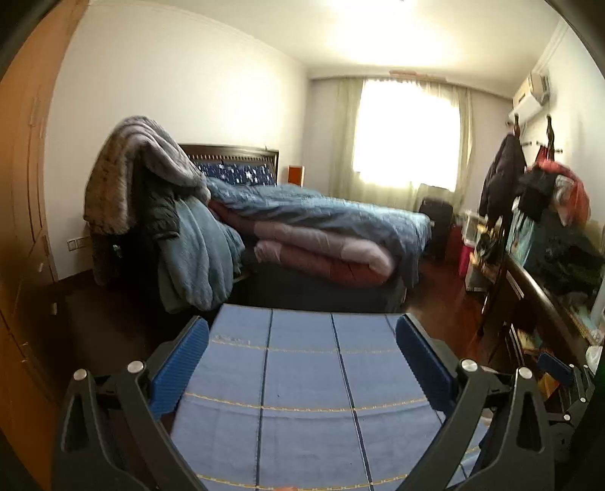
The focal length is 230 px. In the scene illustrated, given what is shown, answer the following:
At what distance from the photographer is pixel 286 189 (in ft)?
8.14

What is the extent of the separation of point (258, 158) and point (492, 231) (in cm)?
268.9

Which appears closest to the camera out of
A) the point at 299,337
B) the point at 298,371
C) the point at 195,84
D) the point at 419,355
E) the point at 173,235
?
the point at 419,355

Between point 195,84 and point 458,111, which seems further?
point 458,111

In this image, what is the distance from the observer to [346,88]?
9.405ft

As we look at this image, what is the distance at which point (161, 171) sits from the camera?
557 mm

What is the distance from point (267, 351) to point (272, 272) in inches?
18.90

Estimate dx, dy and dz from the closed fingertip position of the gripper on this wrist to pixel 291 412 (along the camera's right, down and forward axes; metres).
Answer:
(-0.020, 0.243, 0.200)

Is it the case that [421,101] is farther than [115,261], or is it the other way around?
[421,101]

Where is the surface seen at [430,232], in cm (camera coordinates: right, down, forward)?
(123.5, -18.5, 201.7)

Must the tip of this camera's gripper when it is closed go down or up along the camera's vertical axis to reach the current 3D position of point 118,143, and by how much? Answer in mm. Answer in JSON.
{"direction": "up", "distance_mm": 323}

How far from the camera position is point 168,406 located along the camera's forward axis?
0.07 m

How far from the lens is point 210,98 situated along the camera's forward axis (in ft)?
6.21

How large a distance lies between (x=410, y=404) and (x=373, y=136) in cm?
329.9

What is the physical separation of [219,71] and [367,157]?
2.27 m

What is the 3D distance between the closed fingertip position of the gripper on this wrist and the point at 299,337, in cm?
43.1

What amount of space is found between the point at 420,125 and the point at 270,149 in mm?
2084

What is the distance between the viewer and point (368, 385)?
0.40 metres

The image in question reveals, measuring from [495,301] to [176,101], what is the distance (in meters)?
3.04

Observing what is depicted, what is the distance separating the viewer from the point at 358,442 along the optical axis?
0.894 ft

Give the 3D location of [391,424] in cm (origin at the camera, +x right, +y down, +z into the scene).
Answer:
(15.5, 30.6, 30.3)

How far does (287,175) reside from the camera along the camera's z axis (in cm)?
331.7

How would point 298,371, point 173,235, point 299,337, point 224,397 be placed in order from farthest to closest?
point 173,235 > point 299,337 > point 298,371 > point 224,397

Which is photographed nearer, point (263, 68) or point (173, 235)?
point (173, 235)

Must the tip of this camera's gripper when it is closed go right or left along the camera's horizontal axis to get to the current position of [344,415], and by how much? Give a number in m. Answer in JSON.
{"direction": "right", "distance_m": 0.073}

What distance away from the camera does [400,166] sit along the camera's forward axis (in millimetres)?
2840

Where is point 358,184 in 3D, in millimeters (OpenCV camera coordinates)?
(803, -968, 3219)
